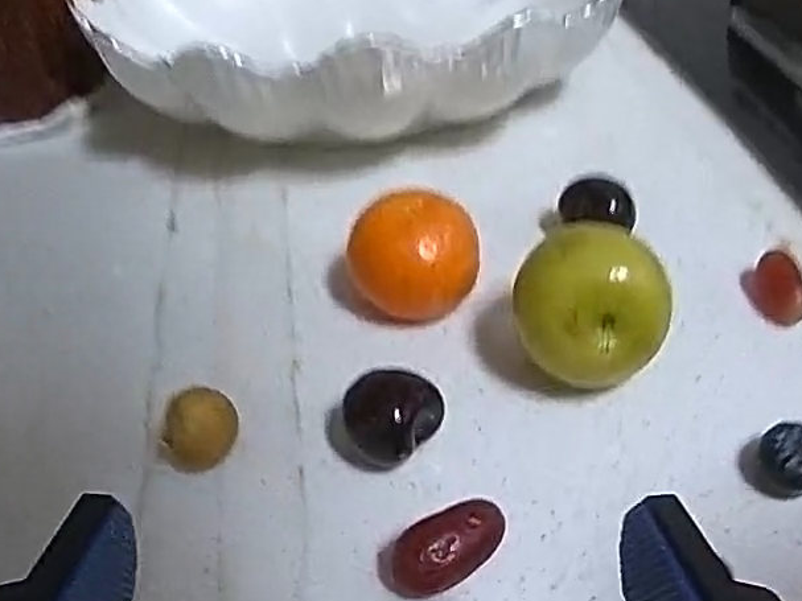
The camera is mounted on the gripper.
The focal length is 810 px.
**Question:** In terms of actual physical length, which is longer, the green apple or the dark cherry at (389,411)?
**Answer:** the green apple

**Question:** Does the green apple appear to the left or to the right of the white bowl at (360,12) in the frame?
**Answer:** right

**Question:** The dark cherry doesn't move. Which way, right or left, does the green apple need to travel in the image to reach it?
**Answer:** left

**Question:** If the white bowl at (360,12) is your reference, is the green apple up or down in this image?
**Answer:** down

**Question:** Which way, closer to the camera or farther from it, must the dark cherry be carried to arrive at the white bowl at (360,12)?
**Answer:** farther

**Question:** Look at the white bowl at (360,12). Is the green apple closer to the camera than that, or farther?
**Answer:** closer

**Question:** in the picture, is the dark cherry down or up relative to the white bowl at (360,12)?
**Answer:** down

